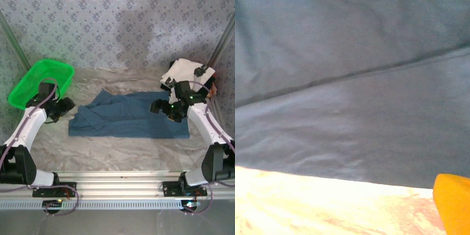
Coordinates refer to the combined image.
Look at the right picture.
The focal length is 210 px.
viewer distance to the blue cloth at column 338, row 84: 24 cm
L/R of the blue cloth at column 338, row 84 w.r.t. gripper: right
